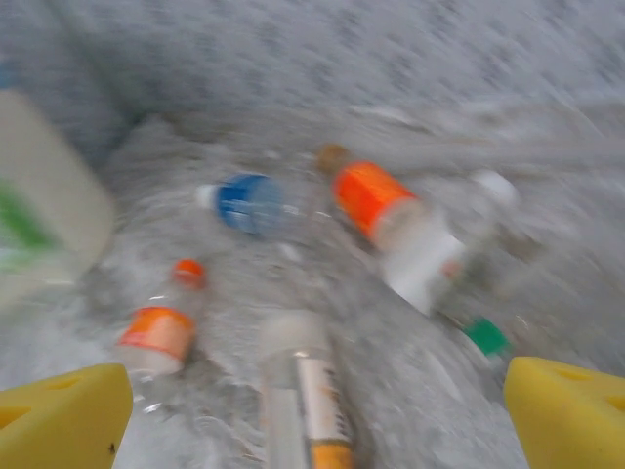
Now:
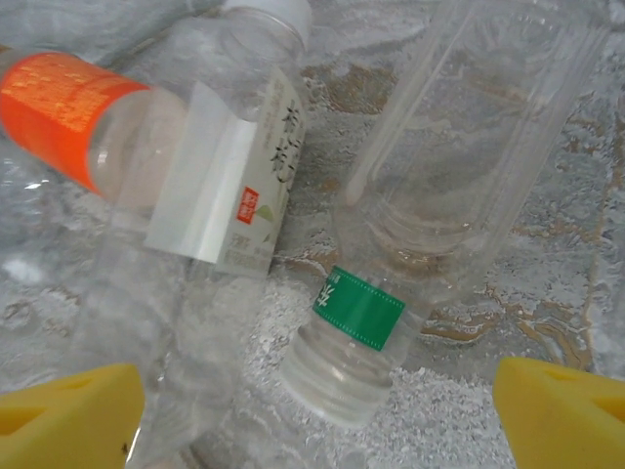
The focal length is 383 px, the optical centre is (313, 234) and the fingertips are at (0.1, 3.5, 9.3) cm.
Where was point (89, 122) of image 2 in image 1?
[385, 200]
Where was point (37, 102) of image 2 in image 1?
[363, 181]
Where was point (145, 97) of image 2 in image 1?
[411, 201]
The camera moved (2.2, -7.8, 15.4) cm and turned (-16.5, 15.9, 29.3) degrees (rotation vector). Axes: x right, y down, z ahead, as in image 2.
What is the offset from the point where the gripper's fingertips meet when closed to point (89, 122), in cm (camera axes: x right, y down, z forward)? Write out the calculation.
Match in image 1: (385, 200)
Lens distortion: small
Without the rotation = (385, 200) rotated by (16.5, -15.9, -29.3) degrees = (226, 81)
Shift in x = 226 - 89 = 137 px
Pixels from centre = 226 - 313 = -87 px
Depth = (focal length · move right - pixels from centre · move ahead) / shift = (383 · 2.2 - (-87) · 15.4) / 137 = (842.6 - (-1339.8)) / 137 = 2182.4 / 137 = 15.9 cm
Right of the camera = (x - centre x) · depth / focal length = (89 - 313) · 15.9 / 383 = -9.3 cm
Down from the camera = (y - centre y) · depth / focal length = (122 - 234) · 15.9 / 383 = -4.6 cm
From the fingertips = (right, down, depth) - fingertips = (-9.3, -4.6, 15.9) - (0.1, 3.5, 9.3) = (-9.4, -8.1, 6.6) cm
Between the fingers? no
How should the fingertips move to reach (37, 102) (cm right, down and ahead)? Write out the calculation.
Match in image 1: (363, 181)
Lens distortion: small
Without the rotation = (363, 181) rotated by (16.5, -15.9, -29.3) degrees = (194, 71)
Shift in x = 194 - 37 = 157 px
Pixels from centre = 194 - 313 = -119 px
Depth = (focal length · move right - pixels from centre · move ahead) / shift = (383 · 2.2 - (-119) · 15.4) / 157 = (842.6 - (-1832.6)) / 157 = 2675.2 / 157 = 17.0 cm
Right of the camera ≈ -12.4 cm
Down from the camera ≈ -6.0 cm
From the fingertips = (right, down, depth) - fingertips = (-12.4, -6.0, 17.0) - (0.1, 3.5, 9.3) = (-12.5, -9.5, 7.7) cm
Between the fingers? no
